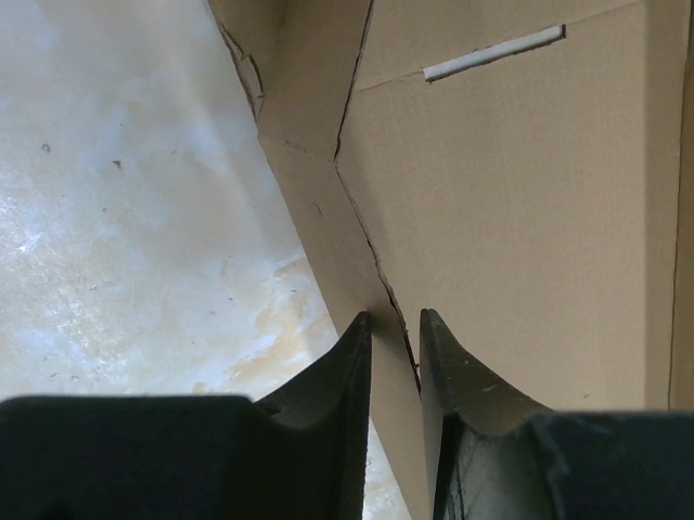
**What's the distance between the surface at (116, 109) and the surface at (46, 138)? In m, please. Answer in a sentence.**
The distance of the surface at (116, 109) from the surface at (46, 138) is about 0.021 m.

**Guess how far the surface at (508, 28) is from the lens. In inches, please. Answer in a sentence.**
The z-distance from the camera to the surface at (508, 28) is 6.4 in.

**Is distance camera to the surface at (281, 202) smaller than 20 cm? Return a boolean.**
True

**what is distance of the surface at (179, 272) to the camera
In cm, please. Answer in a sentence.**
The estimated depth of the surface at (179, 272) from the camera is 17.0 cm.

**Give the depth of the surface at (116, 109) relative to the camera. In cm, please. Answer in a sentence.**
The estimated depth of the surface at (116, 109) from the camera is 14.7 cm.

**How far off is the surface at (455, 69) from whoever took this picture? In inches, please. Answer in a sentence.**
The depth of the surface at (455, 69) is 6.4 in.

